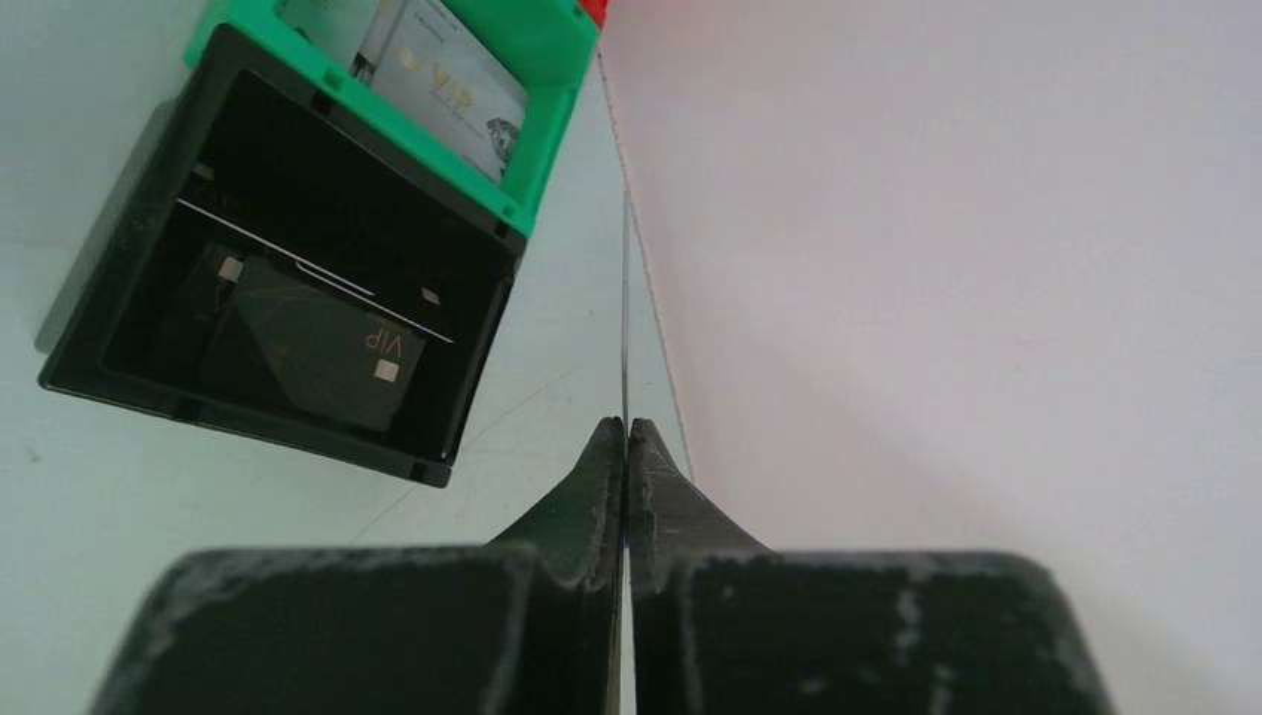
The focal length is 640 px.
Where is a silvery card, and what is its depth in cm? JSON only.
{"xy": [448, 97], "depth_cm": 32.4}
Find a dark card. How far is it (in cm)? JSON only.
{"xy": [304, 350], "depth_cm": 27.3}
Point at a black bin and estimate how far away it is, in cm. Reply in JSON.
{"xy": [255, 425], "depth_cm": 21.3}
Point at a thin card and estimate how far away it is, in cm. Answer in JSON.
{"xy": [622, 313], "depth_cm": 48.7}
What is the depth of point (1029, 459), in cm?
39.3
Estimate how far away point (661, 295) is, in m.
0.511
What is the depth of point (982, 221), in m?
0.348
